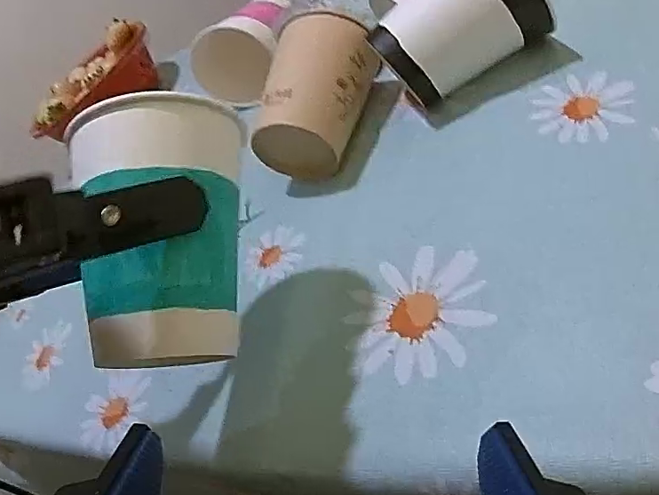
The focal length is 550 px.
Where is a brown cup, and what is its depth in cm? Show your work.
Pixel: (324, 61)
Edge pixels: (267, 77), (360, 110)
Size in pixels = sqrt((360 - 267)^2 + (110 - 77)^2) = 99 px
Physical size ≈ 5.6 cm
Distance from the camera = focal length * physical size / size in pixels = 550 * 5.6 / 99 = 31.1 cm
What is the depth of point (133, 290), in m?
0.172
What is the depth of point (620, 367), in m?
0.164
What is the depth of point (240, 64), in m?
0.394
